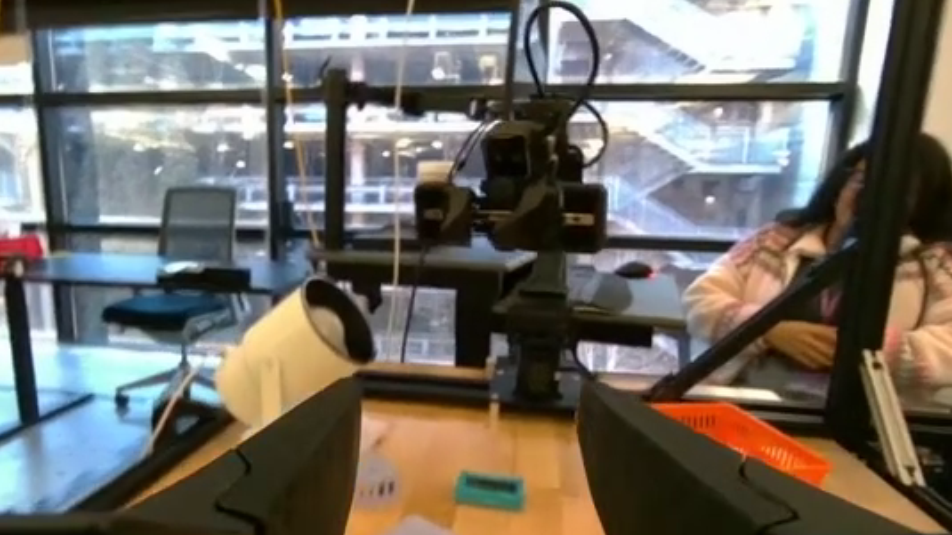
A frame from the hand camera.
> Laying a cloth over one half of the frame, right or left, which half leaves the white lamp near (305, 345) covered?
left
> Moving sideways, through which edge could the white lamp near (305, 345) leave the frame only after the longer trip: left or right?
right
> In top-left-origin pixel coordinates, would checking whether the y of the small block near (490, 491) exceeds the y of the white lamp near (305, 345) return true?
yes
